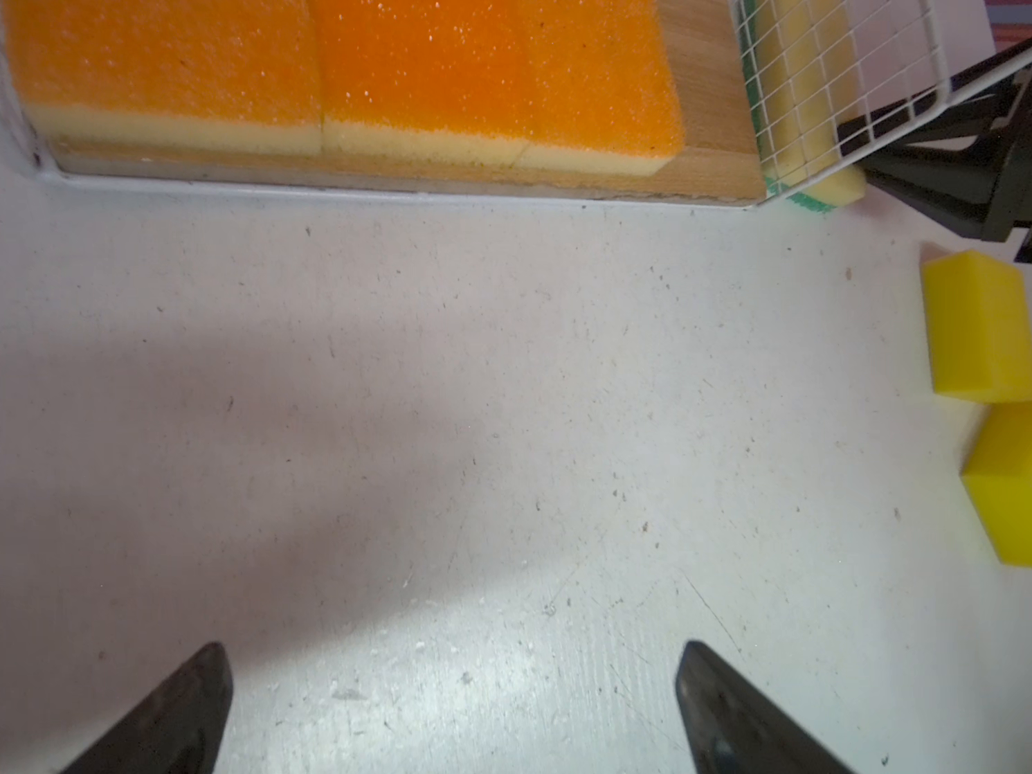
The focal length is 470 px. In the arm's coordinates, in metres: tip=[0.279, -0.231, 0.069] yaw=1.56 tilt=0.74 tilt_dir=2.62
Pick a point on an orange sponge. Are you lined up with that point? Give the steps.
Orange sponge: pixel (428, 88)
Spot straight below the gripper: (370, 609)
Error right in the image: about 0.004 m
Error up in the image: about 0.147 m
Image right, in the arm's axes = (cos(yaw), sin(yaw)) = (cos(1.56), sin(1.56)) = (0.011, 1.000)
Image up, in the arm's axes = (-sin(yaw), cos(yaw)) = (-1.000, 0.011)
Move = error right * image right + error up * image up = 0.004 * (0.011, 1.000) + 0.147 * (-1.000, 0.011) = (-0.147, 0.006) m
Target = tip + move = (0.279, -0.231) + (-0.147, 0.006) = (0.132, -0.225) m
Distance to move = sqrt((-0.147)^2 + 0.006^2) = 0.147 m
Lined up (within 0.02 m)? 0.147 >= 0.02, so no
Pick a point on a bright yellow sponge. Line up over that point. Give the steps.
Bright yellow sponge: pixel (981, 347)
Spot straight below the gripper: (370, 609)
Error right in the image: about 0.376 m
Error up in the image: about 0.114 m
Image right, in the arm's axes = (cos(yaw), sin(yaw)) = (cos(1.56), sin(1.56)) = (0.011, 1.000)
Image up, in the arm's axes = (-sin(yaw), cos(yaw)) = (-1.000, 0.011)
Move = error right * image right + error up * image up = 0.376 * (0.011, 1.000) + 0.114 * (-1.000, 0.011) = (-0.110, 0.377) m
Target = tip + move = (0.279, -0.231) + (-0.110, 0.377) = (0.169, 0.146) m
Distance to move = sqrt((-0.110)^2 + 0.377^2) = 0.393 m
Already lined up (within 0.02 m)? 0.393 >= 0.02, so no
